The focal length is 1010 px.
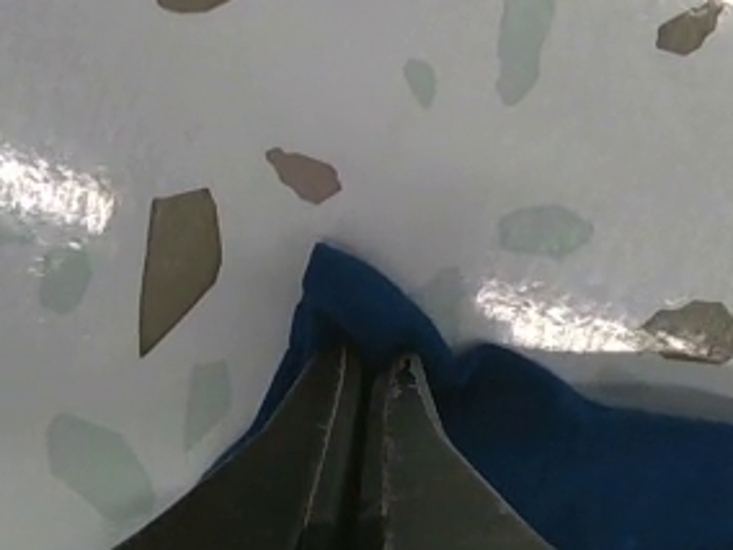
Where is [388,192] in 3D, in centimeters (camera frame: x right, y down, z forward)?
(0.3, -1.2, 14.4)

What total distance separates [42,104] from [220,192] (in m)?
0.027

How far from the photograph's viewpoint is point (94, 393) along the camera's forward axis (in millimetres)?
155

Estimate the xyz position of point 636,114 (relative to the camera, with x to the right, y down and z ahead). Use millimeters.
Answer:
(39, -23, 141)

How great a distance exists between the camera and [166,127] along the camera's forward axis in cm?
14.0

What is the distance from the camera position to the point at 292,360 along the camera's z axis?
152 mm

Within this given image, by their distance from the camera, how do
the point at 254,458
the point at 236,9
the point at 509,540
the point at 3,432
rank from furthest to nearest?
the point at 3,432 → the point at 236,9 → the point at 254,458 → the point at 509,540

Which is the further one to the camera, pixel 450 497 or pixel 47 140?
pixel 47 140

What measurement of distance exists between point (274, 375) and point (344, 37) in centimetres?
5.2

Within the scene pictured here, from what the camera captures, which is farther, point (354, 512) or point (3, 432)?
point (3, 432)

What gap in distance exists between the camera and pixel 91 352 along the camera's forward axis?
152mm

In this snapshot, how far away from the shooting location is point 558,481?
0.162m

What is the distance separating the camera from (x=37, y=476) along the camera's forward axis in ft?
0.523

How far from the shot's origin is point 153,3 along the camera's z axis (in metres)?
0.133

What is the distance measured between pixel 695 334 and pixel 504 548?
0.087 metres

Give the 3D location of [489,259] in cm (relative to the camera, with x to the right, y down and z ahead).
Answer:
(1.8, -0.2, 14.9)

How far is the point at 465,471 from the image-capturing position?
0.097 metres

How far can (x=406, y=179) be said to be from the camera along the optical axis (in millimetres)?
144

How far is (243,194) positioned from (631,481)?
77mm

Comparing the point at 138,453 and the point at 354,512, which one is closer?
the point at 354,512

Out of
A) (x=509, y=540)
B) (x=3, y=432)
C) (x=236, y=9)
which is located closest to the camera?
(x=509, y=540)

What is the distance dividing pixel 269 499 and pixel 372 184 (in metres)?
0.063
